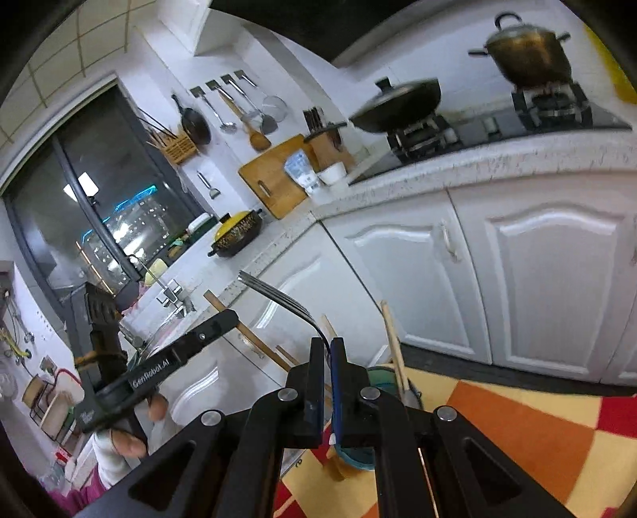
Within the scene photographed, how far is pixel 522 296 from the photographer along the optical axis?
0.44 m

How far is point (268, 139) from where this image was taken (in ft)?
3.19

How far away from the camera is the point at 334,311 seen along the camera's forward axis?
85.1 centimetres

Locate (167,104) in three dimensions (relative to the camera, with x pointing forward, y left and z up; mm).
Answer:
(829, 797, 929)

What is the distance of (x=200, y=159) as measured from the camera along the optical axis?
1.03m

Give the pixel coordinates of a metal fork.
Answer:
[279, 297]

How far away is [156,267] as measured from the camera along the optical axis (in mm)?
981

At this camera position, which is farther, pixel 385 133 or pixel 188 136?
pixel 188 136

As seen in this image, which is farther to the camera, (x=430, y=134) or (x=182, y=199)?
(x=182, y=199)

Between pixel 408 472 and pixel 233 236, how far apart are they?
99.4cm

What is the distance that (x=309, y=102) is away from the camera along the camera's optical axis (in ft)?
2.97

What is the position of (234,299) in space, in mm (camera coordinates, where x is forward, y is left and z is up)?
(640, 236, -46)

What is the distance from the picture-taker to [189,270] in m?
1.06

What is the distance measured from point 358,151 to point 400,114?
1.792ft

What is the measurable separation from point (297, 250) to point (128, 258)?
37.94 inches

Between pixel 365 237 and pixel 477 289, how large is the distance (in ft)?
1.15

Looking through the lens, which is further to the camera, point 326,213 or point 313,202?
point 313,202

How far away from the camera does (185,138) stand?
90.6 centimetres
